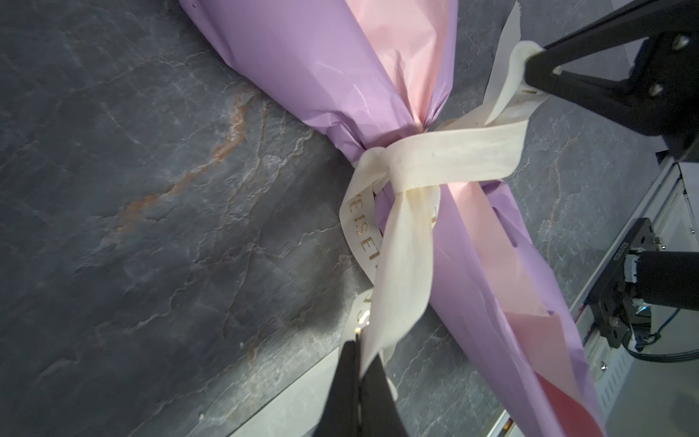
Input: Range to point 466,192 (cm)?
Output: 12.5
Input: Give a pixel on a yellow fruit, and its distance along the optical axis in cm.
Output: Yellow fruit not found
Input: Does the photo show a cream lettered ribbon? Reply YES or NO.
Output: YES
